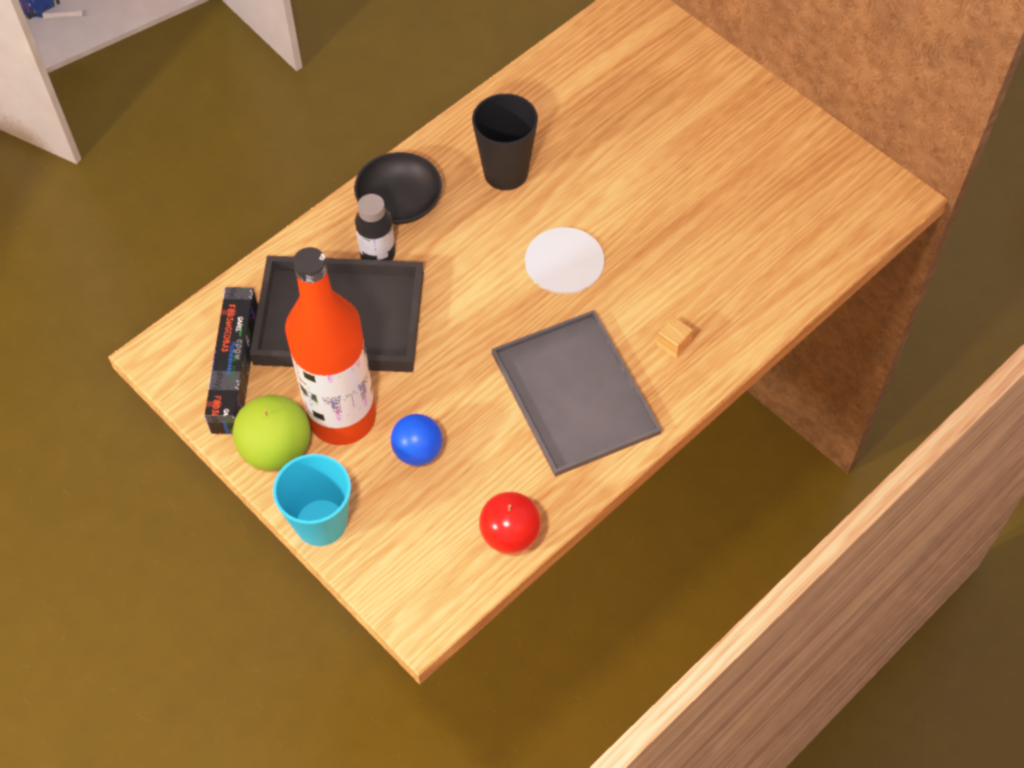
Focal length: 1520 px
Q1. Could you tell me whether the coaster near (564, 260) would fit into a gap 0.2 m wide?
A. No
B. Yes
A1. B. Yes

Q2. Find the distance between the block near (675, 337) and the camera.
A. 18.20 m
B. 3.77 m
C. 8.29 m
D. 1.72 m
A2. D. 1.72 m

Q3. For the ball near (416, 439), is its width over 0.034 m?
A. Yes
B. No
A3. A. Yes

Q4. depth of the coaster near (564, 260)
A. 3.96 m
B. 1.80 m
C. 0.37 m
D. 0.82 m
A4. B. 1.80 m

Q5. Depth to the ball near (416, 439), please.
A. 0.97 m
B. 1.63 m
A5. B. 1.63 m

